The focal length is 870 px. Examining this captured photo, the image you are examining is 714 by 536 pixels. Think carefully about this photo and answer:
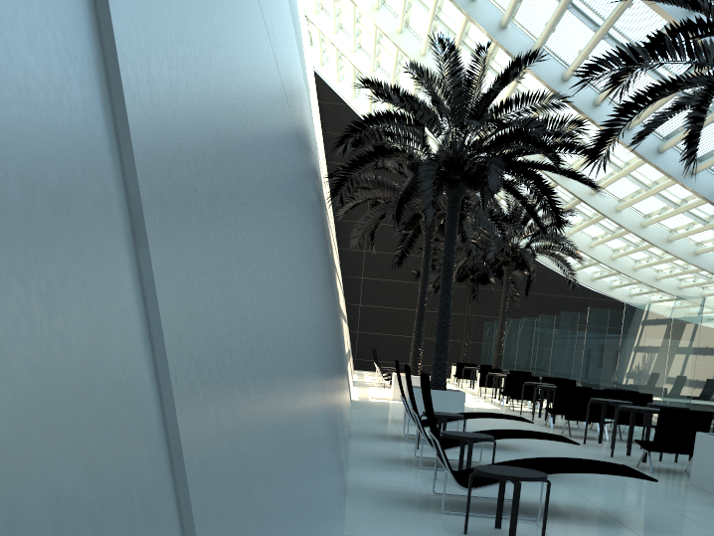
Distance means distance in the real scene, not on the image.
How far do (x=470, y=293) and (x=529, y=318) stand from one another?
802cm

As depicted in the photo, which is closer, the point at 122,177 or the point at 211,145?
the point at 122,177

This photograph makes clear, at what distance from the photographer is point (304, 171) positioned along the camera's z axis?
29.8ft

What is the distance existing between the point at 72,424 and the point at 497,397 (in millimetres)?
26712

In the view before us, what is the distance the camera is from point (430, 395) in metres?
7.14

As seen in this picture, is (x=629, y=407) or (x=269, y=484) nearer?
(x=269, y=484)

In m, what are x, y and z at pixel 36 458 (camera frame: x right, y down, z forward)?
(-0.30, 0.17, 0.78)

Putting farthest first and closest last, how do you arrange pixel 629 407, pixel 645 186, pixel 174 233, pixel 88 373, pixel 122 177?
pixel 645 186 → pixel 629 407 → pixel 174 233 → pixel 122 177 → pixel 88 373

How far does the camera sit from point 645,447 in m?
11.4

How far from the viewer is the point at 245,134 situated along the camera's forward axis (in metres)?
3.17

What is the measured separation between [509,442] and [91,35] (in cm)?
1286

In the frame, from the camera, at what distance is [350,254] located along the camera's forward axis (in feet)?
133

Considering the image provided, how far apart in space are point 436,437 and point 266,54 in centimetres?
368

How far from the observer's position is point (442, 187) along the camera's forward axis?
54.3ft

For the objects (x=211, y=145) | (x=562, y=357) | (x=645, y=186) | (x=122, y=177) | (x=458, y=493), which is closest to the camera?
(x=122, y=177)

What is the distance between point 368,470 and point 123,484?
8354 mm

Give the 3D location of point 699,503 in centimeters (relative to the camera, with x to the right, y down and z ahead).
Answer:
(362, 244, 878)

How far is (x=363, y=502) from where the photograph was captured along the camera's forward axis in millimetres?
7284

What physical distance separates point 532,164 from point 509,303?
2505cm

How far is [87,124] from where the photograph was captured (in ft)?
3.89

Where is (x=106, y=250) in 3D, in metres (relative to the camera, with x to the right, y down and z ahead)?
(-0.33, -0.02, 1.17)

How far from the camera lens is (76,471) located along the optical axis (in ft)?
2.89

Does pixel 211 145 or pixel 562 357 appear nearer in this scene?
pixel 211 145
